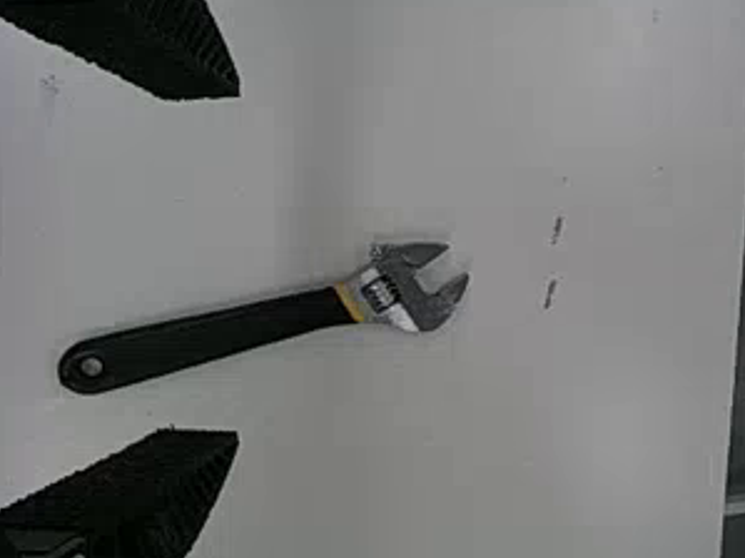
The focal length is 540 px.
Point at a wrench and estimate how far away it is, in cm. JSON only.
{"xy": [130, 357], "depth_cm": 24.4}
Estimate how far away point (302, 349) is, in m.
0.274
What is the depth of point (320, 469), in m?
0.284
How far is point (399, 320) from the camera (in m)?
0.276
